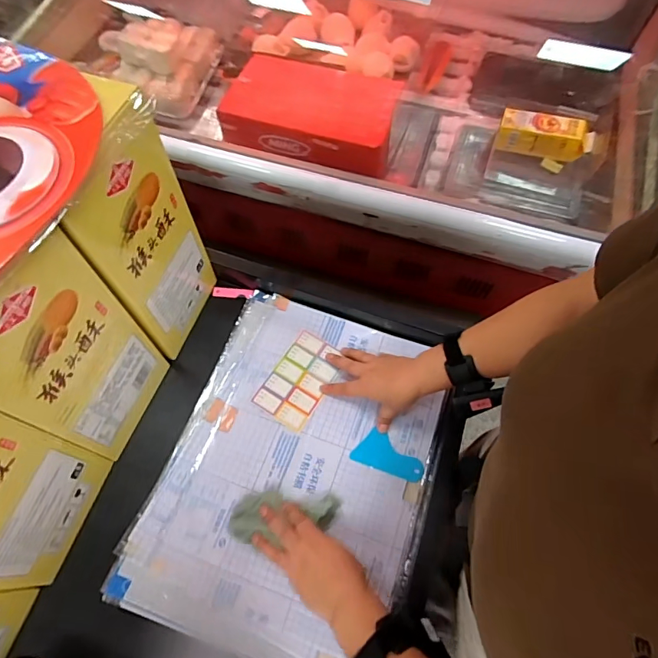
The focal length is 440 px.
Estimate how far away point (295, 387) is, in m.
0.680
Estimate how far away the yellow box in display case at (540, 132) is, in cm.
106.0
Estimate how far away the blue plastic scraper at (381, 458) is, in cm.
62.7
